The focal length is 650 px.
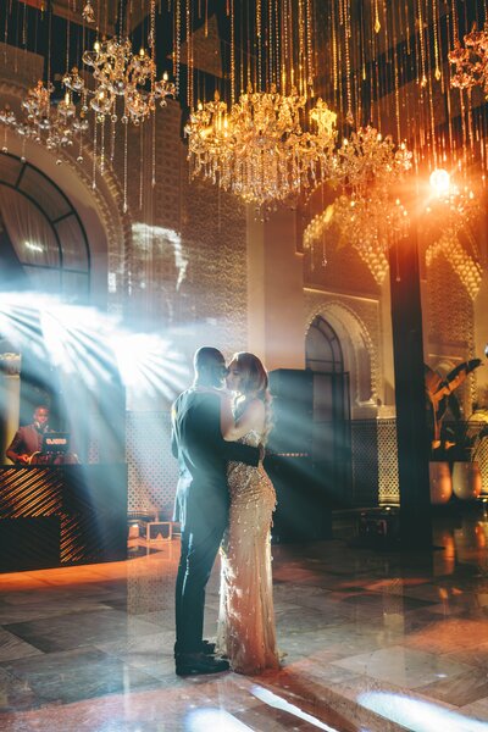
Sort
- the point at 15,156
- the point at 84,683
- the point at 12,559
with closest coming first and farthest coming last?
the point at 84,683, the point at 12,559, the point at 15,156

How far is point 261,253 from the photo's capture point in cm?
1051

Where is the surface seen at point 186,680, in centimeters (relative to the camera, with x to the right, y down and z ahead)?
(-27, 145, 297)

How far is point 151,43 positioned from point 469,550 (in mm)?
6799

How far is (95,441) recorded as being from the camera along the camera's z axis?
866 cm

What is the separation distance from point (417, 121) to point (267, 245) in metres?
3.19

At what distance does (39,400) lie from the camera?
1065 cm

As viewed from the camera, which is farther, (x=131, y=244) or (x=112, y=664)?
(x=131, y=244)

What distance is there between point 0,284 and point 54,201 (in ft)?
5.24

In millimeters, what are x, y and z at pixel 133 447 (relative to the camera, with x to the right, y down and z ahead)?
(-1539, 1131, 9008)

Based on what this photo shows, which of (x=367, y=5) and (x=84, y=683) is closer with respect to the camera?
(x=84, y=683)

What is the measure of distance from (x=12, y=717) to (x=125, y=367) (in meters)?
6.55

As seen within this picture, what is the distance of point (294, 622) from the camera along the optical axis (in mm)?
4082

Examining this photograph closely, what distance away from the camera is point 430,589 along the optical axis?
511cm

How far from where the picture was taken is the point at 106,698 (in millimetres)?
2742

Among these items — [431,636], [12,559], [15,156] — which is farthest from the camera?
[15,156]

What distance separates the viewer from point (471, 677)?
2.98 metres

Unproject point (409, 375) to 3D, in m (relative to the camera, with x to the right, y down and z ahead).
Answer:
(1.91, 0.11, 7.46)

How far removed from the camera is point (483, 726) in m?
2.42

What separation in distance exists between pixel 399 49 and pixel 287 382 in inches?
178

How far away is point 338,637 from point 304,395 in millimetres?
5446

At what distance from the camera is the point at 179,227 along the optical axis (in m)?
9.54

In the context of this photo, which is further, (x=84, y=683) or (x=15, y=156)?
(x=15, y=156)
